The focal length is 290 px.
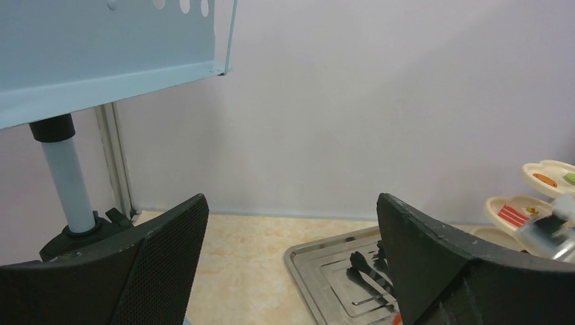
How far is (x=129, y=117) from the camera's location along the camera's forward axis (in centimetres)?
66.2

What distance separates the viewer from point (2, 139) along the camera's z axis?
0.41 meters

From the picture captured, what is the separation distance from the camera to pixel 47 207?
490 millimetres

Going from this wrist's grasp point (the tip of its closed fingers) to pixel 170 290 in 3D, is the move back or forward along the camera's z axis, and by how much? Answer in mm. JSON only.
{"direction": "back", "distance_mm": 47}

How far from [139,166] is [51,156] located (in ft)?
1.78

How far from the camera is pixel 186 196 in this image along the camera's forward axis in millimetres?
765

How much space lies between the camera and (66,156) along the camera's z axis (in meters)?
0.22

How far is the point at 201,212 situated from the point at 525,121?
0.88 metres

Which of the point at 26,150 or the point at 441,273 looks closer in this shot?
the point at 441,273

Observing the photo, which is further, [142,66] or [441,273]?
[142,66]

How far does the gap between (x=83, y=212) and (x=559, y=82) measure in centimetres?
95.5

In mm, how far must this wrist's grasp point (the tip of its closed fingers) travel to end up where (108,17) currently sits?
176

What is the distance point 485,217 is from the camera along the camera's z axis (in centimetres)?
86.8

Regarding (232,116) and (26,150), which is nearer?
(26,150)

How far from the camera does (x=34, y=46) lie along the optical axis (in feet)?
0.50

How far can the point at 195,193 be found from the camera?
76.4 cm

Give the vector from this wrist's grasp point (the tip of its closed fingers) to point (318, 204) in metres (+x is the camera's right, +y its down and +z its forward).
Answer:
(0.071, 0.096, 0.655)

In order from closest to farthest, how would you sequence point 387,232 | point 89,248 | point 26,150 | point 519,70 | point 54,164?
point 89,248 → point 387,232 → point 54,164 → point 26,150 → point 519,70

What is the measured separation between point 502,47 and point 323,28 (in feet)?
1.33

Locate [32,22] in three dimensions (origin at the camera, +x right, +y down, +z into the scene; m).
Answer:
(-0.133, -0.072, 0.148)

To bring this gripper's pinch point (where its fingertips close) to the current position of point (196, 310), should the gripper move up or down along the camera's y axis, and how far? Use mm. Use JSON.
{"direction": "down", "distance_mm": 245}

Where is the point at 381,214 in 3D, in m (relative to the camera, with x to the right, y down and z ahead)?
(0.043, 0.025, 0.141)

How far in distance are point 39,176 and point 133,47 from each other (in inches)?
15.58

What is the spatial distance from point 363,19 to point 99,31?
0.54 m

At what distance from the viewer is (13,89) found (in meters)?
0.14

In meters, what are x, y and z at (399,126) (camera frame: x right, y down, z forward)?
(0.263, -0.088, 0.716)

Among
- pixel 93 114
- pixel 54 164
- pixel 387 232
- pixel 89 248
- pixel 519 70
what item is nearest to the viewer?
pixel 89 248
